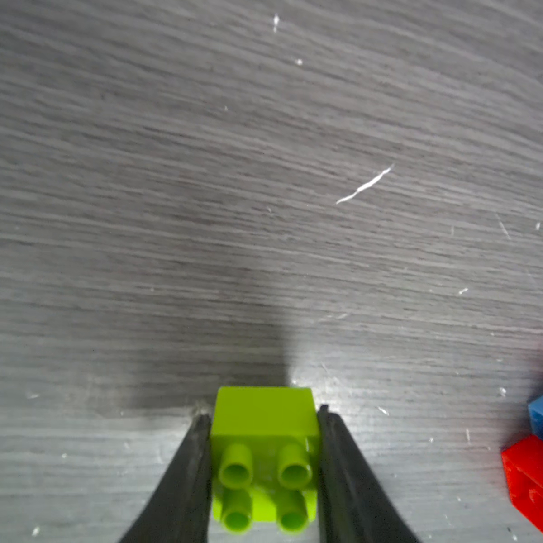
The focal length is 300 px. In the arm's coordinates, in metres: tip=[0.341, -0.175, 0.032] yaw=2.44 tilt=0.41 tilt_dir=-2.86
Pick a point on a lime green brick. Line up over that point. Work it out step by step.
Lime green brick: pixel (264, 426)
Spot straight below the gripper: (259, 435)
Error right in the image: about -0.001 m
Error up in the image: about 0.010 m
Image right, in the arm's axes = (cos(yaw), sin(yaw)) = (cos(2.44), sin(2.44)) = (-0.764, 0.645)
Image up, in the arm's axes = (-sin(yaw), cos(yaw)) = (-0.645, -0.764)
Move = error right * image right + error up * image up = -0.001 * (-0.764, 0.645) + 0.010 * (-0.645, -0.764) = (-0.006, -0.008) m
New position = tip + move = (0.341, -0.175) + (-0.006, -0.008) = (0.335, -0.183) m
Distance to move = sqrt((-0.006)^2 + (-0.008)^2) = 0.010 m
Lined up before moving (within 0.02 m)? 0.010 < 0.02, so yes
